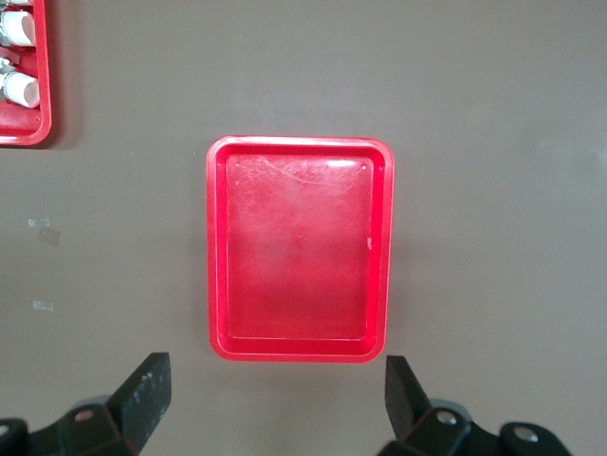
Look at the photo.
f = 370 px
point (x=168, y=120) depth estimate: 0.536 meters
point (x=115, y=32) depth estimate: 0.519 meters
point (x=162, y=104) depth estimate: 0.533 meters
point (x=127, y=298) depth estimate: 0.572 meters
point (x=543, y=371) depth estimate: 0.587 meters
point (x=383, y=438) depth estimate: 0.603 meters
